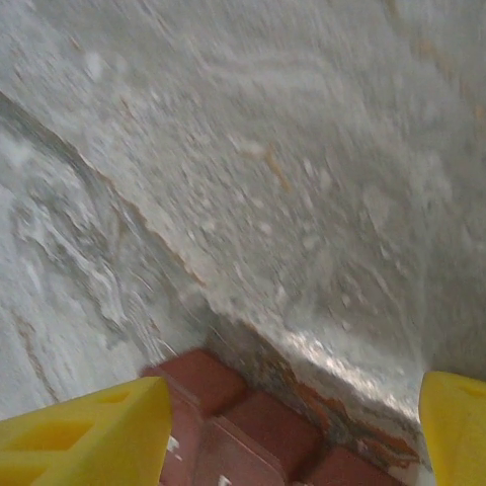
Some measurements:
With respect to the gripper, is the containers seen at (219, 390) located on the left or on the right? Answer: left
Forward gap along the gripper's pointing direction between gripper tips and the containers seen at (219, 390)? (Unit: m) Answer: 0.018
